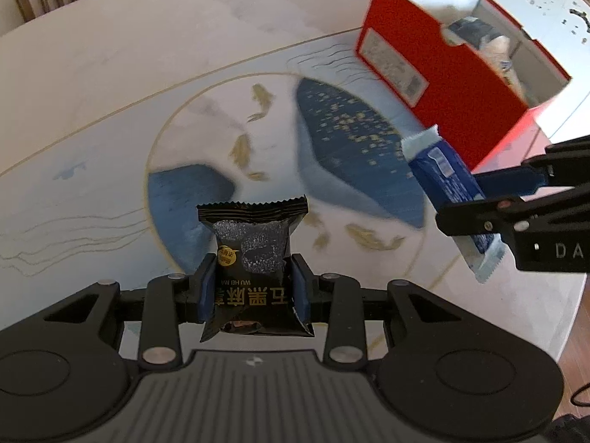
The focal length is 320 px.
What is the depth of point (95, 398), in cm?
4.2
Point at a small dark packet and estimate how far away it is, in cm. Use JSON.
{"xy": [252, 281], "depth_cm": 12.6}
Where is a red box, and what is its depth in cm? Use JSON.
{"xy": [451, 89], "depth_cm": 25.5}
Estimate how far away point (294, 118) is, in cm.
29.3
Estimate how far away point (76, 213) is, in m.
0.226
